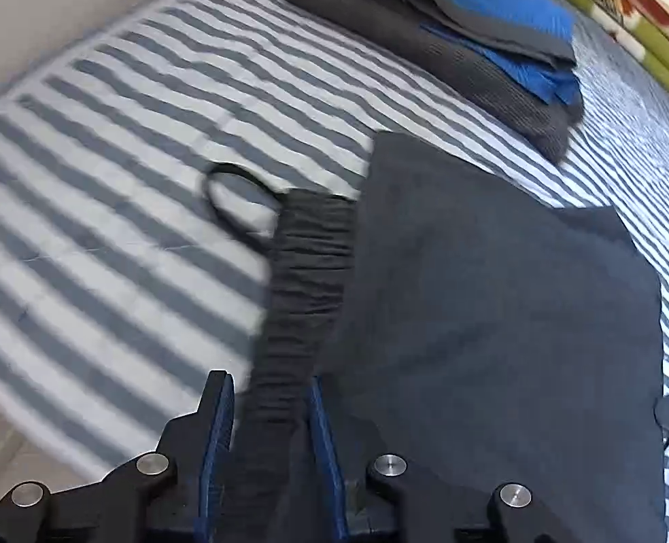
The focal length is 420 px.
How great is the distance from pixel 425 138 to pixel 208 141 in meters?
0.15

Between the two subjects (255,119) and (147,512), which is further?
(255,119)

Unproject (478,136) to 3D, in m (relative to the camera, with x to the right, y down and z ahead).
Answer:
(0.113, -0.102, 0.299)

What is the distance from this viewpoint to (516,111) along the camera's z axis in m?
0.32

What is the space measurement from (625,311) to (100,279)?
0.31 metres

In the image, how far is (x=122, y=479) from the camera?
0.206 ft

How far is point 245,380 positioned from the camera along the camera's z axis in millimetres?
158

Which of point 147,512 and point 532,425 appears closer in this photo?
point 147,512

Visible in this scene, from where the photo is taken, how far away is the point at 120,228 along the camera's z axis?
0.563 feet

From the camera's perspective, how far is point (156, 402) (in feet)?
0.47

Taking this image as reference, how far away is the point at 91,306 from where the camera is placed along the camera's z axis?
15.0cm

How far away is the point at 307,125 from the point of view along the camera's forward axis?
245 mm

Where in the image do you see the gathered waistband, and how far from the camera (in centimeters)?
(309, 272), 18.5 centimeters

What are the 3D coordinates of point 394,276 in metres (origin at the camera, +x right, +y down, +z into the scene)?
(0.028, 0.002, 0.193)

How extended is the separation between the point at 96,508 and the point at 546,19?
1.481 ft

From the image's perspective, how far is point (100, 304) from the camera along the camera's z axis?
0.499 ft

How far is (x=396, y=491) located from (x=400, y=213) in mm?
164

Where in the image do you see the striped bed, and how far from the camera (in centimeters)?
[98, 218], 17.0 centimeters

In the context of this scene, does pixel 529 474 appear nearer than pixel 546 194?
Yes
